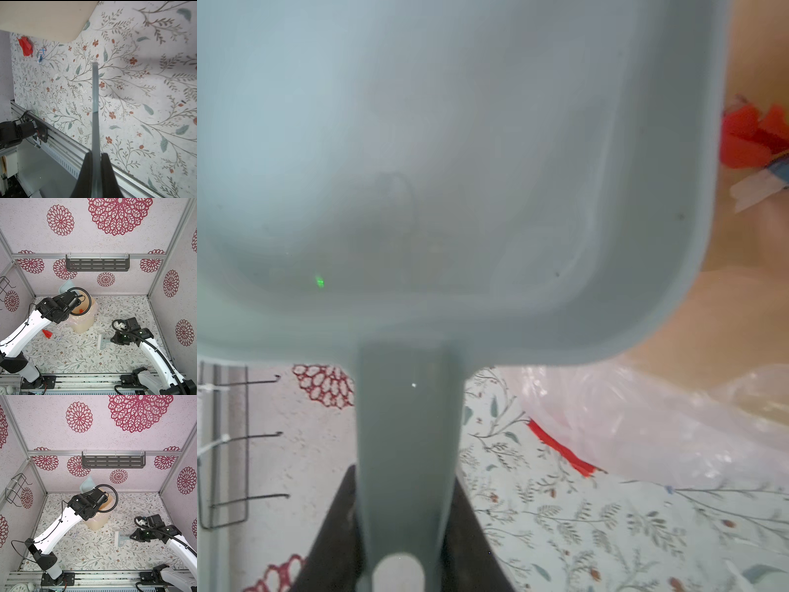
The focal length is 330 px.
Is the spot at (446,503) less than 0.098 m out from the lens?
Yes
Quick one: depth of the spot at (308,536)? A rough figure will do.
About 0.41 m
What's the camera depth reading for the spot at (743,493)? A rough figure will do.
About 0.36 m
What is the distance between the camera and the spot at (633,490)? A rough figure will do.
About 0.41 m
